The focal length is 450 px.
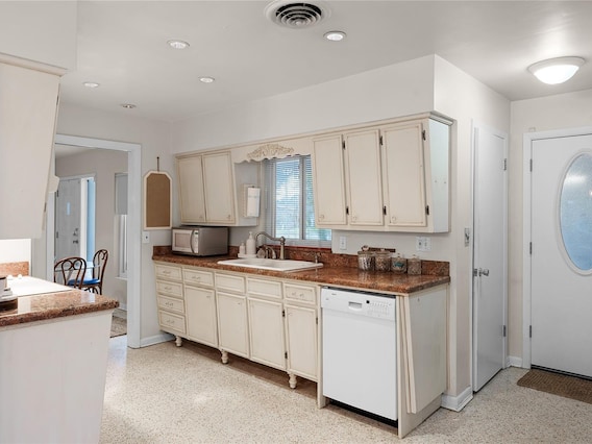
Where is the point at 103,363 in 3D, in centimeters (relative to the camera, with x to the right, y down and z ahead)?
(-96, 70, 224)

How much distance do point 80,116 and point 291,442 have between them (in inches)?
139

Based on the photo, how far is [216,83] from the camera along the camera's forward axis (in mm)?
3616

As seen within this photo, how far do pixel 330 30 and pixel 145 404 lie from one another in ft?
9.19

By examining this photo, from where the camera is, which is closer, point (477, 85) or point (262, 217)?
point (477, 85)

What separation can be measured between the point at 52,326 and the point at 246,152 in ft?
8.46

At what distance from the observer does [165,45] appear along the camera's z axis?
2.79 m

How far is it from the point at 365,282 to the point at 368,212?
0.67 m

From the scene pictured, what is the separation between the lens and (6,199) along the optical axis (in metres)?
1.95

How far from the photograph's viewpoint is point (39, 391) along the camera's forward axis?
2027mm

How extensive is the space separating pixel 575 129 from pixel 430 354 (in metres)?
2.30

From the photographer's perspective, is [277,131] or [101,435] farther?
[277,131]

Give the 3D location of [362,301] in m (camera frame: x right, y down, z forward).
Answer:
(0.43, 0.51, 2.88)

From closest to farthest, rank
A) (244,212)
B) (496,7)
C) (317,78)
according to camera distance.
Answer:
(496,7) < (317,78) < (244,212)

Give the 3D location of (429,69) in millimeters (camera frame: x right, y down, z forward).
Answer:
(884, -1007, 2953)

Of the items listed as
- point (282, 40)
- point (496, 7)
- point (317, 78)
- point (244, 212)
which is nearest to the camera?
point (496, 7)

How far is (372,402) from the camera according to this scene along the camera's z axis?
286cm

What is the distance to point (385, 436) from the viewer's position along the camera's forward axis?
2.77 metres

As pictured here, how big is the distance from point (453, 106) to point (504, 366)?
7.79 ft

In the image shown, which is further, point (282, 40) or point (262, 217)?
point (262, 217)

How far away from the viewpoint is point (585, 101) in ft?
12.0

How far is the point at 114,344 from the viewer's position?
478cm

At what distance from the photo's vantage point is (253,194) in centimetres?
449
